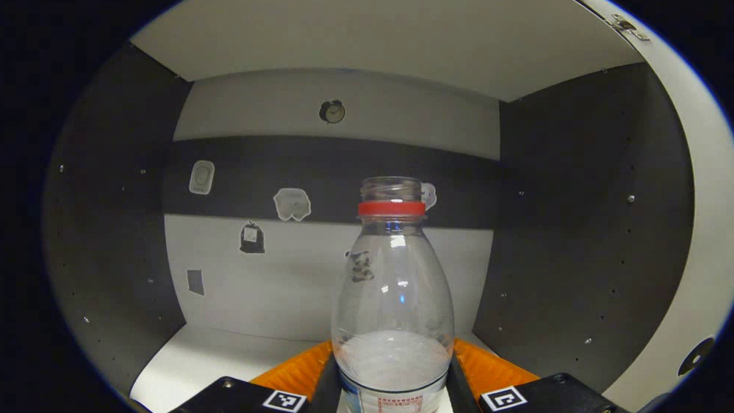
depth excess of the pale shelf at [217, 354] over the bottle at [393, 310] (millimeters): 136
camera-to-surface at [414, 388] distance (millimeters): 74
estimated depth of the surface at [546, 333] (millimeters): 174
the cabinet at [572, 214] or the surface at [223, 224] in front: cabinet at [572, 214]
estimated depth of the surface at [339, 227] (millimeters): 292
estimated depth of the surface at [506, 344] (millimeters): 238
